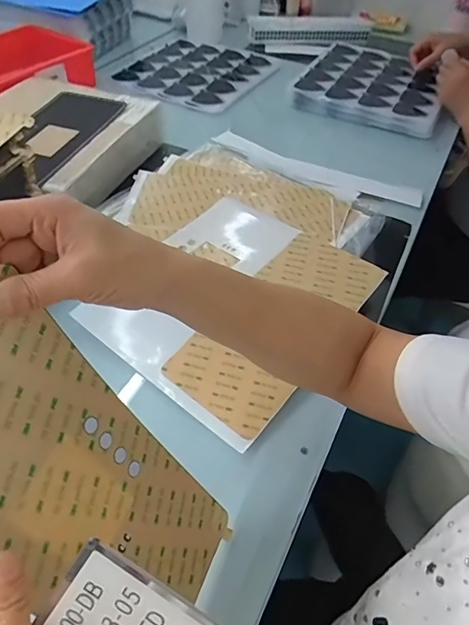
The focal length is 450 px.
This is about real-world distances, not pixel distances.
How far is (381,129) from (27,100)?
65.4 cm

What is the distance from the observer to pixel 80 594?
212mm

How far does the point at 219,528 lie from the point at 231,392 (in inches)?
5.42

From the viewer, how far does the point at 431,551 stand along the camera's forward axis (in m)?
0.270

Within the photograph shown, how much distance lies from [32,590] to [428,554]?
23.2cm

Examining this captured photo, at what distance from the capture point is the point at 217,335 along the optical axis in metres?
0.347

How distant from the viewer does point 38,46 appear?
93.0cm

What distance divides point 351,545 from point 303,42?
1176 mm

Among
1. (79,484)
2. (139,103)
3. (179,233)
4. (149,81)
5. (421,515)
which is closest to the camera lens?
(79,484)

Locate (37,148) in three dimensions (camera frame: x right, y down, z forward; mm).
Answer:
(-294, -244, 665)

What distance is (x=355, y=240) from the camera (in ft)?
2.038

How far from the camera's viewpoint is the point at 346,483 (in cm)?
88.1

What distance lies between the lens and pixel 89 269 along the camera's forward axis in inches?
10.06

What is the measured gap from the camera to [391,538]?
807 mm

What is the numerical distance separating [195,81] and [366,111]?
0.385m

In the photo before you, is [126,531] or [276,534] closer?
[126,531]

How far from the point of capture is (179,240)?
24.00 inches

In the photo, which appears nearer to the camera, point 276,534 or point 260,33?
point 276,534

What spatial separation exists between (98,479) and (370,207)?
553mm

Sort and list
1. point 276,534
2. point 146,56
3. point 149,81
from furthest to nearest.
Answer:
1. point 146,56
2. point 149,81
3. point 276,534

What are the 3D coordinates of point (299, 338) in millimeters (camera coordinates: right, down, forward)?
(52, 21, 360)

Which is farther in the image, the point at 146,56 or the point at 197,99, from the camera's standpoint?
the point at 146,56

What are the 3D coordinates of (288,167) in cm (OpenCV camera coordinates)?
(9.4, -25.4, 77.9)
